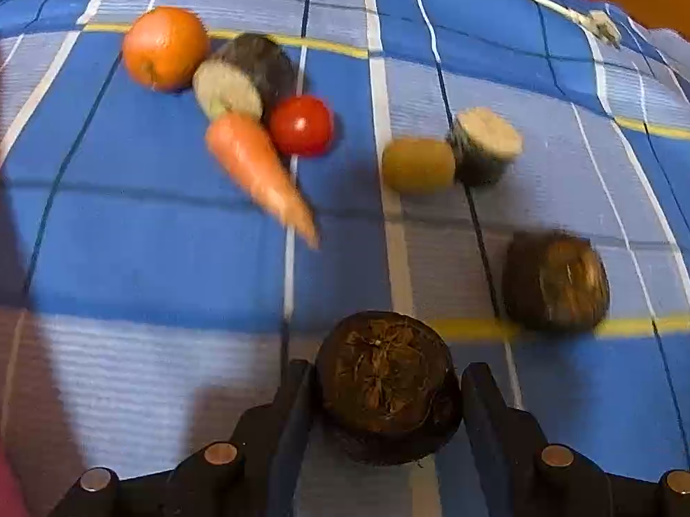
> Grasp planning: width of the kiwi @ <419, 164>? Round it. Spell it out.
Three centimetres
> Is the tomato @ <301, 126> small enough across to fit a 1 centimetre opening? Answer yes or no.
No
> Which one is deeper in the image, the blue checked cloth @ <146, 226> or the kiwi @ <419, 164>?
The kiwi
> From the camera, how far is the tomato @ <301, 126>? Round it. Spell it out.
Fifteen centimetres
> What's the 3D distance the carrot @ <261, 170> to the blue checked cloth @ <146, 226>? Round it. Spell it out.
Five centimetres
